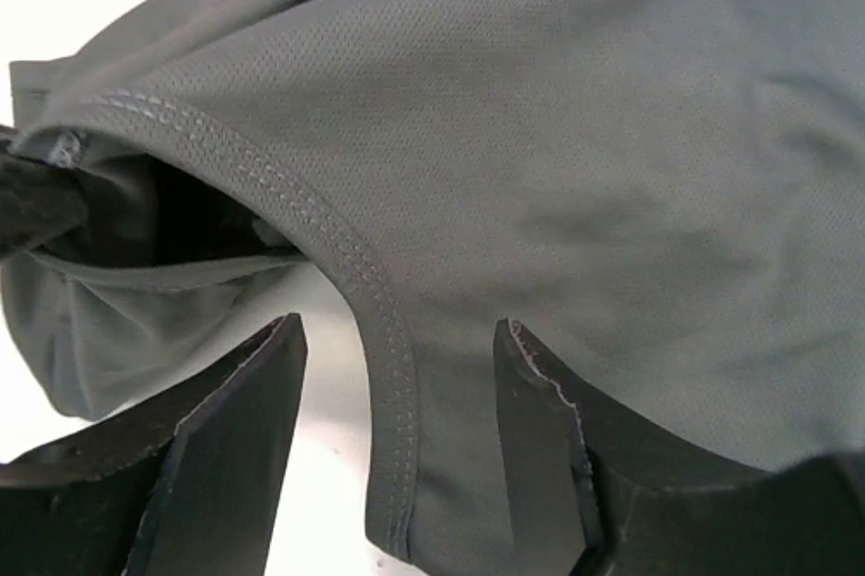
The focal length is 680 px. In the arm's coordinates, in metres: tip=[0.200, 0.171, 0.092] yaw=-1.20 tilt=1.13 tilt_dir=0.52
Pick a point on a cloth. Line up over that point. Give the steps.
Cloth: at (592, 90)
Where the gripper would land: (443, 350)
Gap right in the image ~ 0.041 m
Gap up in the image ~ 0.071 m
Image right, in the arm's axes = (cos(yaw), sin(yaw)) = (cos(-1.20), sin(-1.20)) = (0.362, -0.932)
Image up, in the arm's axes = (-sin(yaw), cos(yaw)) = (0.932, 0.362)
Move = gap right * image right + gap up * image up = 0.041 * (0.362, -0.932) + 0.071 * (0.932, 0.362) = (0.081, -0.013) m
New position = tip + move = (0.200, 0.171) + (0.081, -0.013) = (0.281, 0.158) m
Length of the move = sqrt(0.081**2 + (-0.013)**2) = 0.082 m
Lined up to begin with (within 0.02 m)? 0.082 >= 0.02, so no
